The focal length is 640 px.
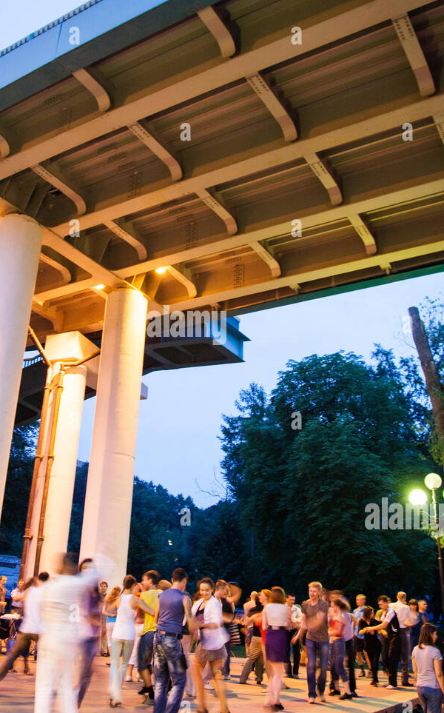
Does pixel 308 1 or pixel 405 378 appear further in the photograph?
pixel 405 378

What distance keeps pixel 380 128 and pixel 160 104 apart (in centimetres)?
421

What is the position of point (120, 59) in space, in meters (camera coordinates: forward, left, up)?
(11.78, 1.89, 5.52)

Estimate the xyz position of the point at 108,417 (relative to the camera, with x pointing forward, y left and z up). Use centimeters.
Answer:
(1623, 293, -158)

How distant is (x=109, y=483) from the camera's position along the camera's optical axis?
15787 mm

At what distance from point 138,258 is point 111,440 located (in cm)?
493

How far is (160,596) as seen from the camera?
7565 millimetres

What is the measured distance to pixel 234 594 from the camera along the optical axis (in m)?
12.8

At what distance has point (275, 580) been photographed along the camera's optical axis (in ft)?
132

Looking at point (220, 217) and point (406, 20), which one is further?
point (220, 217)

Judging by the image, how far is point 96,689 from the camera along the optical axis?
1042 cm

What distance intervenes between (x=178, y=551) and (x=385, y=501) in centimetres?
4992

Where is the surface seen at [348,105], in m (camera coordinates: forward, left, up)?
(12.55, -2.45, 4.88)

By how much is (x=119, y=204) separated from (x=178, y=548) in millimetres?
68933

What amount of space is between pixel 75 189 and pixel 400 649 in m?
12.7

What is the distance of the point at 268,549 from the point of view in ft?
109

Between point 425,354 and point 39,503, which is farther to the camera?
point 425,354

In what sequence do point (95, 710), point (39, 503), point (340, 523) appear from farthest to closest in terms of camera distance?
point (340, 523) > point (39, 503) > point (95, 710)

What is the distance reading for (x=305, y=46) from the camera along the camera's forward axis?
10550mm

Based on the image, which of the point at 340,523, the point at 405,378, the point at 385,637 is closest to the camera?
the point at 385,637

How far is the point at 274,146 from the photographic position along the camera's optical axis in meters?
12.9

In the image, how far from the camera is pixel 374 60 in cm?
1191

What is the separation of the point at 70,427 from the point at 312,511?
50.6 ft
